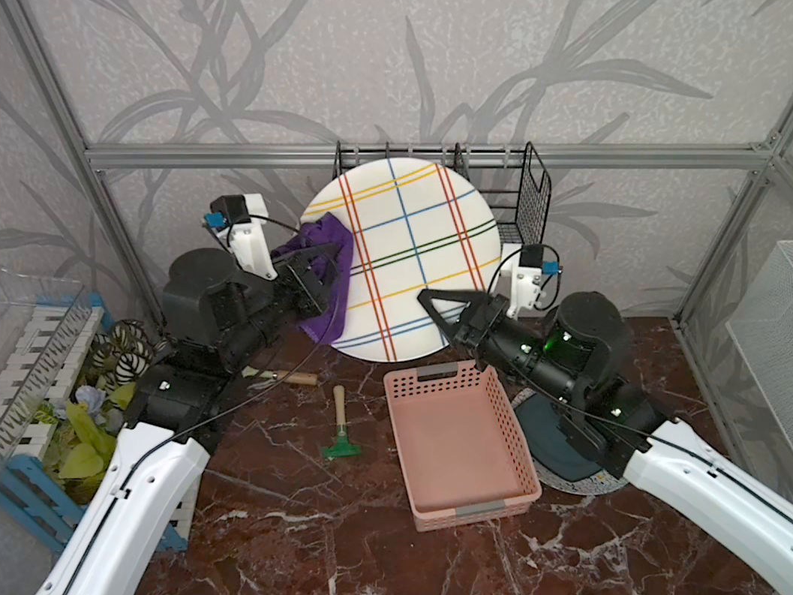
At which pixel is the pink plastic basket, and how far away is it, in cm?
(461, 443), 100.2 cm
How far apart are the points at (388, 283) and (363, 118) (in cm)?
42.6
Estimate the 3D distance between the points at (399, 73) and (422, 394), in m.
0.557
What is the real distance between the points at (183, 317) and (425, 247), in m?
0.304
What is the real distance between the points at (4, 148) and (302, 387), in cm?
60.5
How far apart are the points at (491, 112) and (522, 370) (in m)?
0.560
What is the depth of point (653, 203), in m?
1.068
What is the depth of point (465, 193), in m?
0.651
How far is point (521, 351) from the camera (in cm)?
57.3
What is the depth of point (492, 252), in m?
0.637
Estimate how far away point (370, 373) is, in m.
1.134
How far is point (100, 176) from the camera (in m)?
0.980
